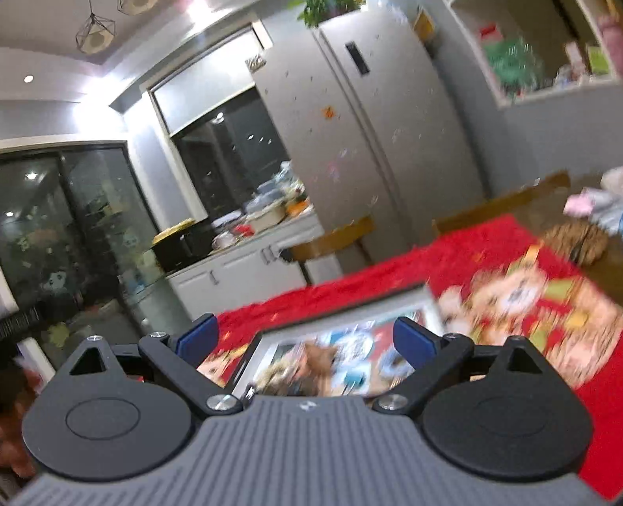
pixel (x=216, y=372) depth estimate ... 53.1 centimeters
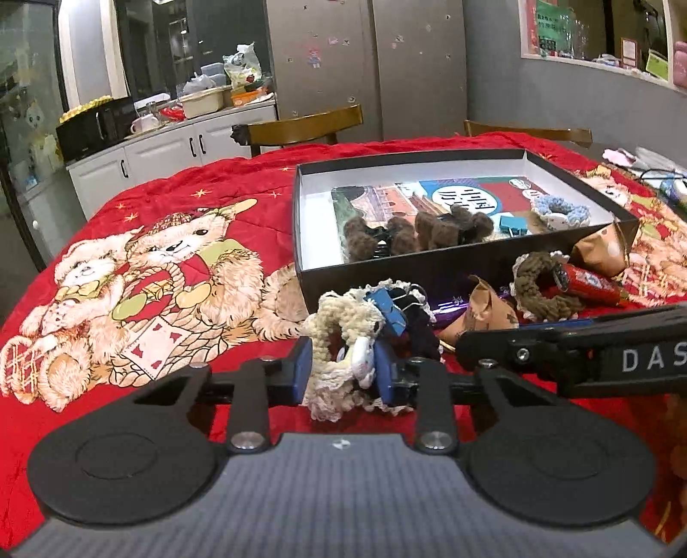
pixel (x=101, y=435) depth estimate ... 4.9 centimeters
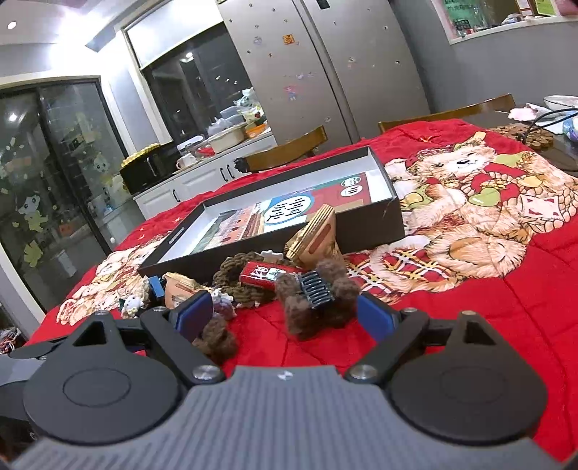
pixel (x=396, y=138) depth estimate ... 51.2 centimeters
